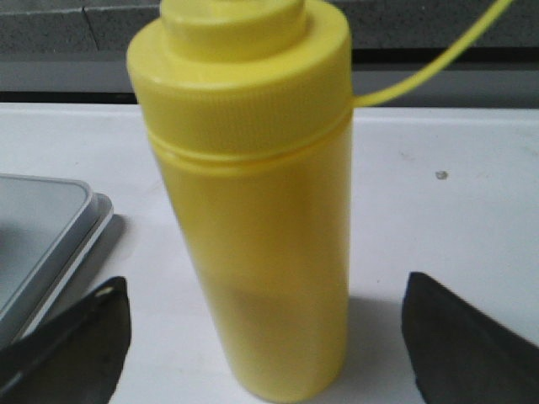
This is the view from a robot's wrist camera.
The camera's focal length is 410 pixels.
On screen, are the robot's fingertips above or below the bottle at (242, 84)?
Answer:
Below
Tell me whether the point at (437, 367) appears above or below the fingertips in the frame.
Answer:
Below
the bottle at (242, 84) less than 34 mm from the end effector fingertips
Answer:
No
